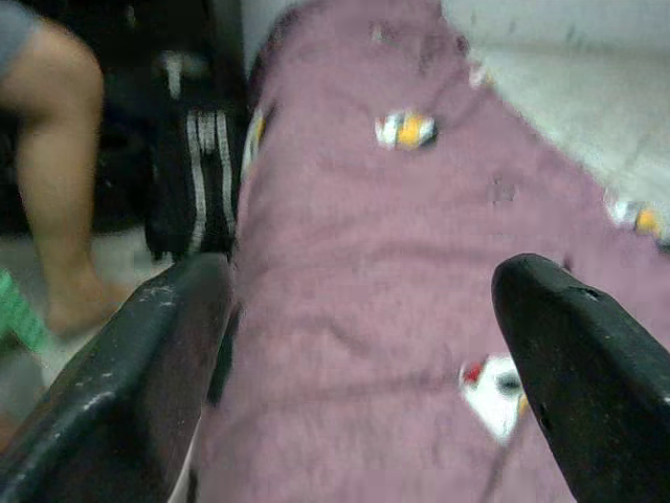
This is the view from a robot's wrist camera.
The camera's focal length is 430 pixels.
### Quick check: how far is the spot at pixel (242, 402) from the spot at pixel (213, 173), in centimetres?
75.0

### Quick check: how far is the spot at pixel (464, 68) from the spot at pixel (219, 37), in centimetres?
53.6

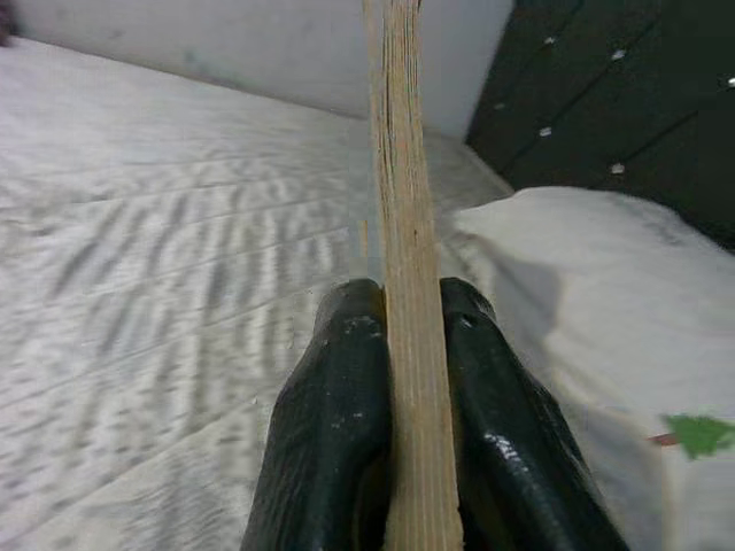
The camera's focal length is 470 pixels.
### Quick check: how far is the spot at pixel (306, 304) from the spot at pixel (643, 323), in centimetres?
34.9

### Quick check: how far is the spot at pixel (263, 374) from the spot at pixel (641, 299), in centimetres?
37.4

